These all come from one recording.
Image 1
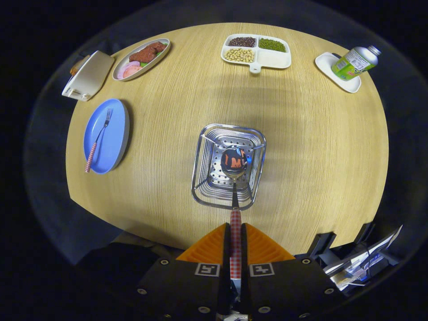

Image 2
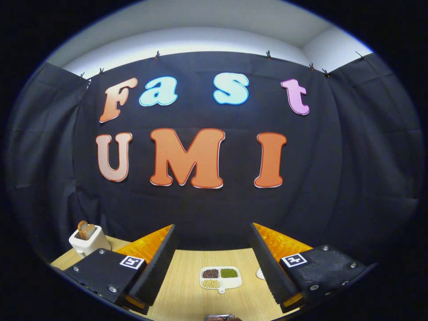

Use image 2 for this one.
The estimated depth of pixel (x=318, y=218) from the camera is 67.8 centimetres.
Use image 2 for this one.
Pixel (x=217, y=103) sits 66.0 centimetres from the camera.
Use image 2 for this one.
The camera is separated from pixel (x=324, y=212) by 67.6 centimetres.
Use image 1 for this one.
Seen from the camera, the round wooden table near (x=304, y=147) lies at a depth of 23.1 centimetres.
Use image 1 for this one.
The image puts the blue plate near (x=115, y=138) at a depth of 30.2 centimetres.
